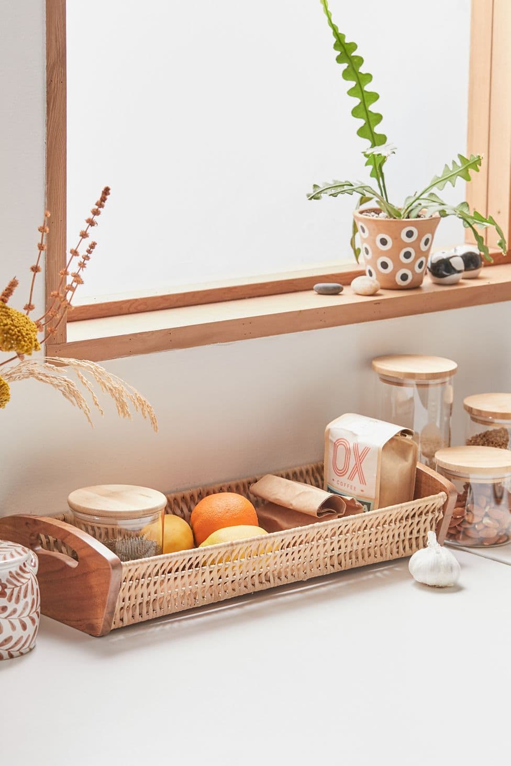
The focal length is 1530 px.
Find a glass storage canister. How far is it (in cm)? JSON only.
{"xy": [418, 398], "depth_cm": 192.5}
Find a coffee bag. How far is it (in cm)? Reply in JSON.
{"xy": [370, 460], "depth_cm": 175.0}
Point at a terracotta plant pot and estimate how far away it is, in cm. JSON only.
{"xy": [395, 248], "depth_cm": 199.3}
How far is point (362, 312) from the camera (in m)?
1.942
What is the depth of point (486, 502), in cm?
182.2
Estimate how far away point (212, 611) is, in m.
1.639
